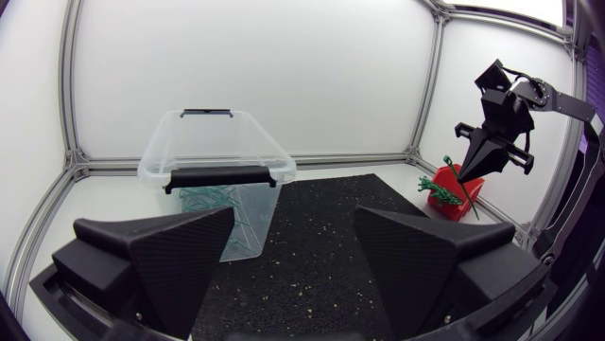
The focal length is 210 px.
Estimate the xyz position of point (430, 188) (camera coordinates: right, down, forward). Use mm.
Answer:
(368, 93, 487)

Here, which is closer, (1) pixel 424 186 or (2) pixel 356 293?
(2) pixel 356 293

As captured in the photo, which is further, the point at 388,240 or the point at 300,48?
the point at 300,48

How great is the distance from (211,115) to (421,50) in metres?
0.890

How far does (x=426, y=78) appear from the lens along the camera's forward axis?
82.2 centimetres

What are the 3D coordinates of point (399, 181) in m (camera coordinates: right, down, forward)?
(0.395, 0.101, 0.728)

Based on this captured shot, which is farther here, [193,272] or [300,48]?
[300,48]

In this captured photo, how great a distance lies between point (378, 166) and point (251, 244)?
0.681 m

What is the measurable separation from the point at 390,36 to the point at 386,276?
0.841m

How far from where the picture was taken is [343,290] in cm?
28.3

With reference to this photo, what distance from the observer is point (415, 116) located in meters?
0.896

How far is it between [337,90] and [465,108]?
0.584m

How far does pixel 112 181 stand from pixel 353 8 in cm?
88.7

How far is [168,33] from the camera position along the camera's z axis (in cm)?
40.8

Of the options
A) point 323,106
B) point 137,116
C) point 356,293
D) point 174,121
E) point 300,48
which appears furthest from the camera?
point 323,106

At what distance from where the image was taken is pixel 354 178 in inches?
26.03

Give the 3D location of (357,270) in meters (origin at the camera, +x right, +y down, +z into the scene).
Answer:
(0.112, 0.203, 0.324)

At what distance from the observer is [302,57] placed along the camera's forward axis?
579mm

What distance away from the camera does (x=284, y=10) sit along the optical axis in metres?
0.498

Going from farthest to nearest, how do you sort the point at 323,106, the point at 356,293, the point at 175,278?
the point at 323,106 > the point at 356,293 > the point at 175,278

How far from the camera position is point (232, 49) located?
49.7cm

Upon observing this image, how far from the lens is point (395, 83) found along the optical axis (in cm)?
76.3

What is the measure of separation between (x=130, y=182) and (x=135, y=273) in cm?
55.3
